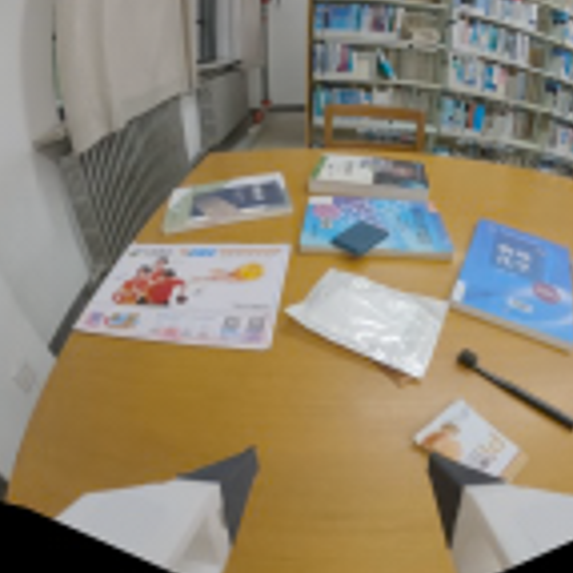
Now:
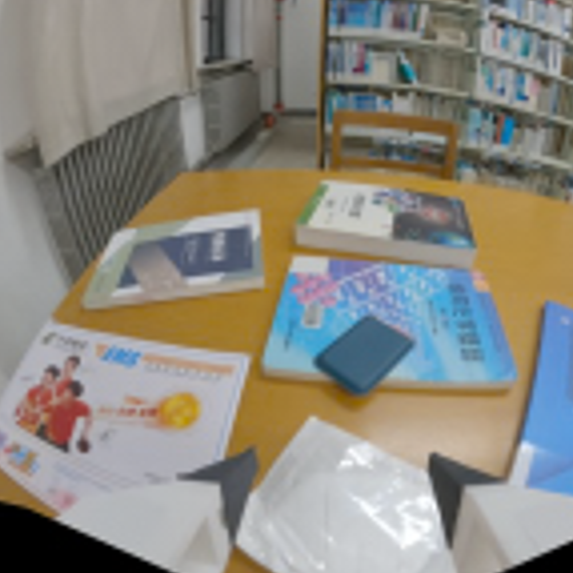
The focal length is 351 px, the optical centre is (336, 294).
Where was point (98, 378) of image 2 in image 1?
[186, 265]
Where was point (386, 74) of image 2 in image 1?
[367, 71]
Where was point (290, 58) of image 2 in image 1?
[276, 56]
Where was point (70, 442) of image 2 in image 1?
[170, 300]
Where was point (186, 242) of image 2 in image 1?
[234, 191]
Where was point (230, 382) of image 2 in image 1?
[280, 256]
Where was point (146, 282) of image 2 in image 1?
[211, 213]
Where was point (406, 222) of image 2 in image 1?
[382, 176]
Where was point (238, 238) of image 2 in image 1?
[270, 187]
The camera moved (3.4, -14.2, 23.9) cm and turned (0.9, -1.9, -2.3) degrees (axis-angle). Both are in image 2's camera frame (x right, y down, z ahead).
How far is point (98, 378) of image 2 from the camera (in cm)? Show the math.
In image 1: (186, 265)
Lens distortion: too large to triangulate
Depth ~ 31.1 cm
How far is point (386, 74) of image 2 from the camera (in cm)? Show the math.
In image 1: (367, 71)
Lens distortion: too large to triangulate
Depth ~ 184.3 cm
